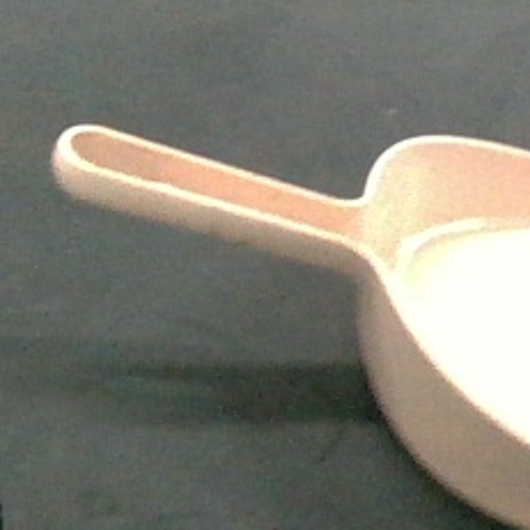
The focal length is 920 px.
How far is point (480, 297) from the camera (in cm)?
44.8
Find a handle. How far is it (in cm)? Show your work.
Position in the image: (104, 168)
Edge pixels: (53, 151), (356, 243)
Size in the image = √((356 - 53)² + (243 - 151)²) = 317 px
True size ≈ 11.6 cm
Distance from the camera = focal length × true size / size in the image = 920 × 11.6 / 317 = 33.7 cm
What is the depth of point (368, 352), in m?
0.37
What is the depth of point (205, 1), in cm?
69.9
